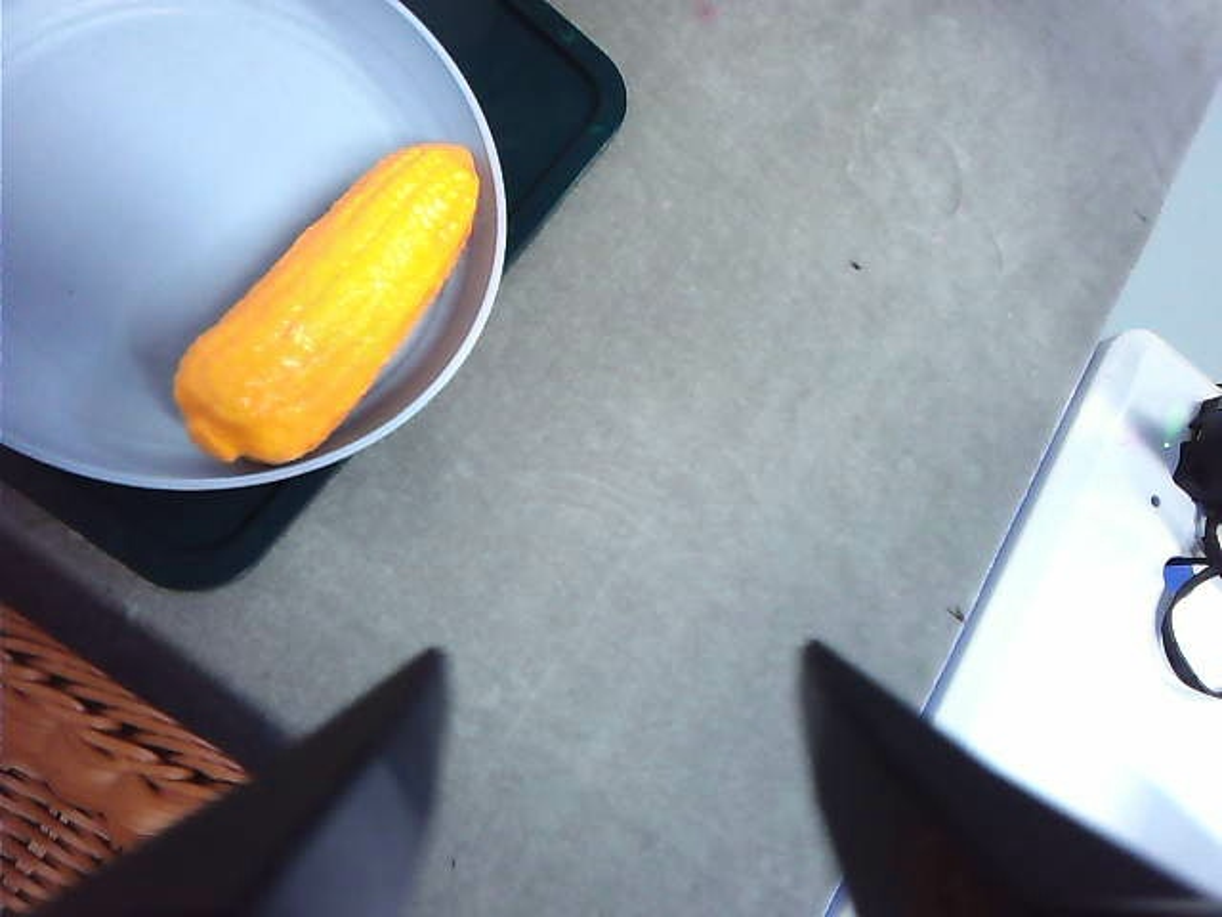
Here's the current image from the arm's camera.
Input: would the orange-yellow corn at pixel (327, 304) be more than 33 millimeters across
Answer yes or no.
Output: yes
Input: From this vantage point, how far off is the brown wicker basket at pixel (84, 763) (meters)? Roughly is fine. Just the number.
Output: 0.23
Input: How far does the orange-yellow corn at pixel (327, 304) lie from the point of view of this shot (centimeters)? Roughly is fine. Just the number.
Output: 27
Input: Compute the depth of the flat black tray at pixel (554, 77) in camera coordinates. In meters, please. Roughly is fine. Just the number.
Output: 0.37
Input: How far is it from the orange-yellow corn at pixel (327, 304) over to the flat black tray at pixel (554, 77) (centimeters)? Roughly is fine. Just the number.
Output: 16
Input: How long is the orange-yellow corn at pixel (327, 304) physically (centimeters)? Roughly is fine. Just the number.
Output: 13
